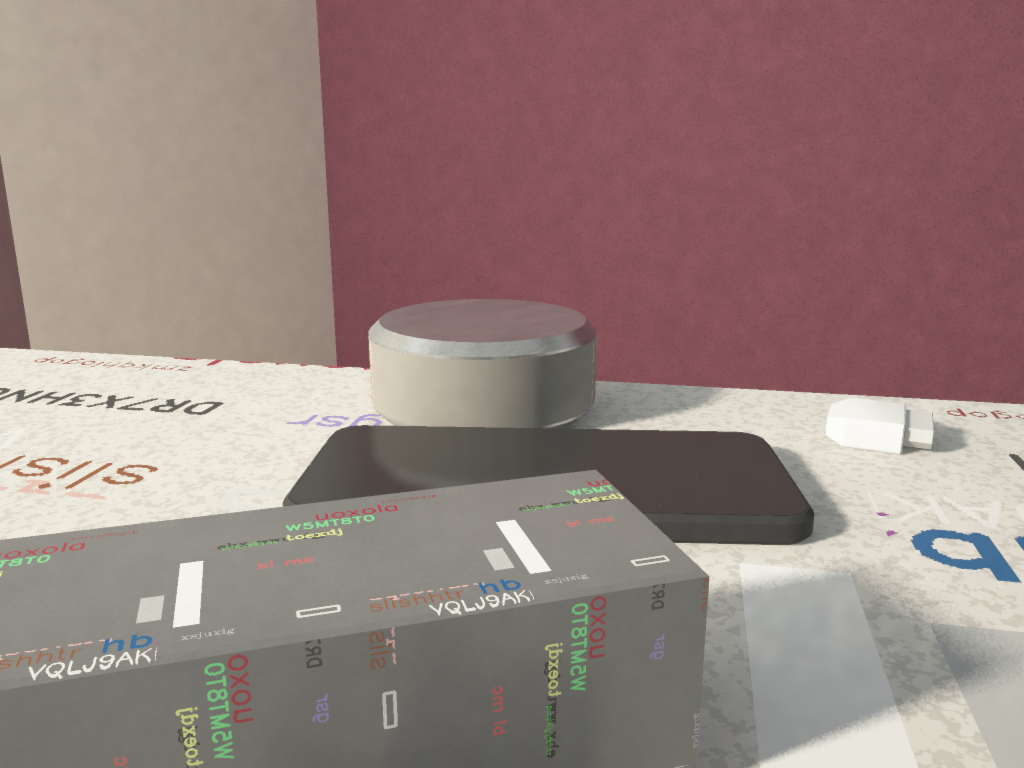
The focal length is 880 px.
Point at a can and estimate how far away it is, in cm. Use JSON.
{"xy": [483, 364], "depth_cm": 28.9}
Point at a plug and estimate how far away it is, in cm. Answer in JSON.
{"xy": [879, 426], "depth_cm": 28.8}
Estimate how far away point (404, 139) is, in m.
3.017
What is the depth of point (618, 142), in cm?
263.9
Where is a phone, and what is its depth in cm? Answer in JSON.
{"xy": [640, 464], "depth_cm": 25.8}
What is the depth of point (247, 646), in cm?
11.3
